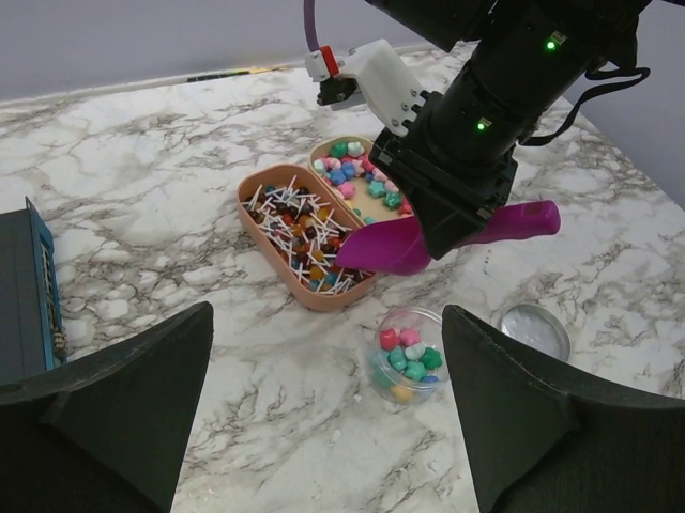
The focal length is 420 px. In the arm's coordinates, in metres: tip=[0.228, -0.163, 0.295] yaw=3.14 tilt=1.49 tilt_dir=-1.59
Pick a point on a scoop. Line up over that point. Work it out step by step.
Scoop: at (389, 246)
Spot straight below the gripper: (288, 459)
Offset right in the image ≈ 0.079 m
Offset up in the image ≈ 0.176 m
Image right, in the arm's axes = (cos(yaw), sin(yaw)) = (cos(3.14), sin(3.14)) = (-1.000, 0.002)
Image up, in the arm's axes = (-sin(yaw), cos(yaw)) = (-0.002, -1.000)
Move = offset right * image right + offset up * image up = 0.079 * (-1.000, 0.002) + 0.176 * (-0.002, -1.000) = (-0.079, -0.176) m
Target = tip + move = (0.228, -0.163) + (-0.079, -0.176) = (0.149, -0.339) m
Length of the move = sqrt((-0.079)^2 + (-0.176)^2) = 0.193 m
Lined up to begin with (within 0.02 m)? 0.193 >= 0.02, so no
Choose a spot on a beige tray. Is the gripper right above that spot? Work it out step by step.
Beige tray: at (279, 175)
Spot straight below the gripper: (288, 459)
Offset right in the image ≈ -0.037 m
Offset up in the image ≈ 0.320 m
Image right, in the arm's axes = (cos(yaw), sin(yaw)) = (cos(3.14), sin(3.14)) = (-1.000, 0.002)
Image up, in the arm's axes = (-sin(yaw), cos(yaw)) = (-0.002, -1.000)
Move = offset right * image right + offset up * image up = -0.037 * (-1.000, 0.002) + 0.320 * (-0.002, -1.000) = (0.036, -0.320) m
Target = tip + move = (0.228, -0.163) + (0.036, -0.320) = (0.264, -0.483) m
Length of the move = sqrt(0.036^2 + (-0.320)^2) = 0.322 m
Lined up (within 0.02 m)? 0.322 >= 0.02, so no
